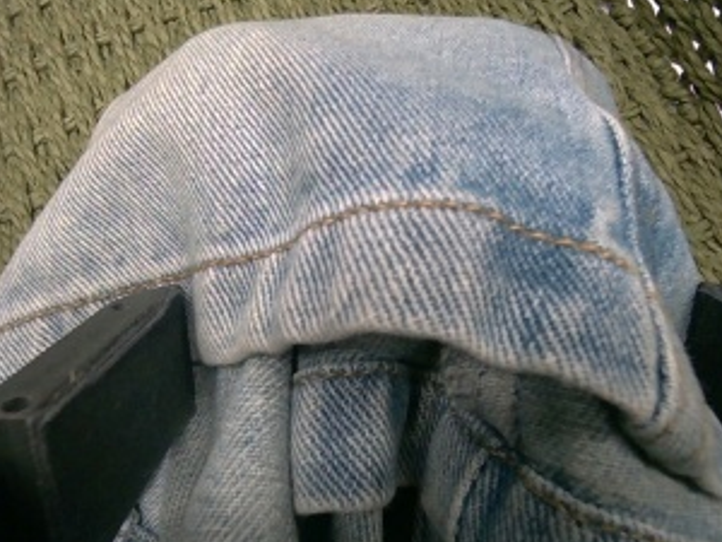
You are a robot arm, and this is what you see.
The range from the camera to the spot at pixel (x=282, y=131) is 3 in.
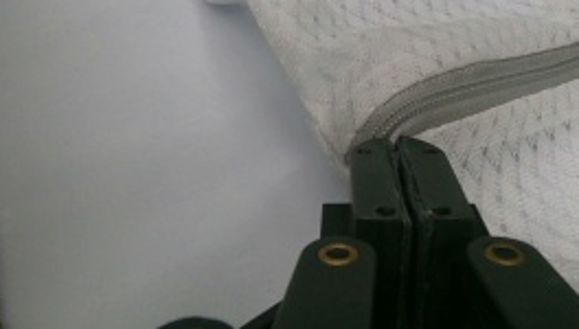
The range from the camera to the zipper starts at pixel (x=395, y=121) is 4 in.
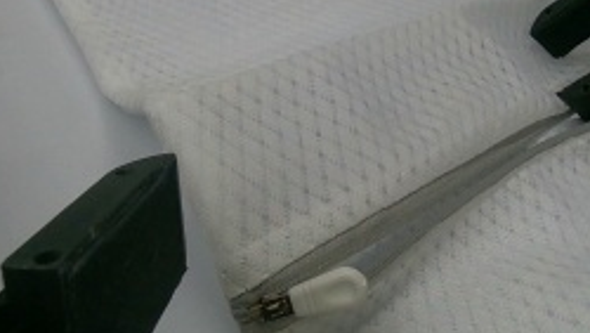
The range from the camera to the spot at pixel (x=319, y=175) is 6 in.
